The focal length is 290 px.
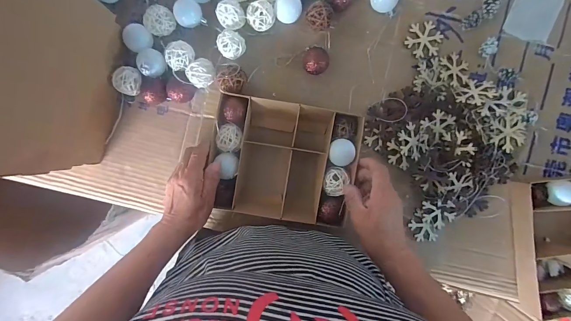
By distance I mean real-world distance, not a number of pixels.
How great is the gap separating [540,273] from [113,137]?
70.1cm

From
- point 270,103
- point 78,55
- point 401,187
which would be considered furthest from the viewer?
point 401,187

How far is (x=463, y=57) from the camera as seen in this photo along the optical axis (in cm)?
43.6

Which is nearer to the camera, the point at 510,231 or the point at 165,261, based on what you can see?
the point at 165,261

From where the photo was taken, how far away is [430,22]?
42.7 centimetres

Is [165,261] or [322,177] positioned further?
[322,177]

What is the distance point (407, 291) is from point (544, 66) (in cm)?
40.8

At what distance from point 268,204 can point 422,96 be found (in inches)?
11.26

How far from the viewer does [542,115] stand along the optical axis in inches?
17.43

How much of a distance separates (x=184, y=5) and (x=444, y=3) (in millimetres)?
382

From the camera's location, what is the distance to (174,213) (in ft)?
1.209

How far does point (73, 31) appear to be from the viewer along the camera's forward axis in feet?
0.982

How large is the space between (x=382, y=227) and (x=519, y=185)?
25.7cm

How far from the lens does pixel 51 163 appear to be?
0.313m

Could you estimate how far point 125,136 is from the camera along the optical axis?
0.430 meters

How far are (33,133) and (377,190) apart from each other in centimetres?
37.2

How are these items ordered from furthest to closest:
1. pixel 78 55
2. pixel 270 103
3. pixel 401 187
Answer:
pixel 401 187, pixel 270 103, pixel 78 55

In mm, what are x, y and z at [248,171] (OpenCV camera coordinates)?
(-55, 16, 434)

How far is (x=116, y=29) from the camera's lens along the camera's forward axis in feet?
1.240

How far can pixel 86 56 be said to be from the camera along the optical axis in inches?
12.91

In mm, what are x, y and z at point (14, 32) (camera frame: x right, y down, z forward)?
(-218, -103, 230)

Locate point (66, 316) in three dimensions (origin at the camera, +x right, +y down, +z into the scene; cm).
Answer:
(-22.3, 15.9, 29.2)

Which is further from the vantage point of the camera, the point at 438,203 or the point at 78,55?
the point at 438,203
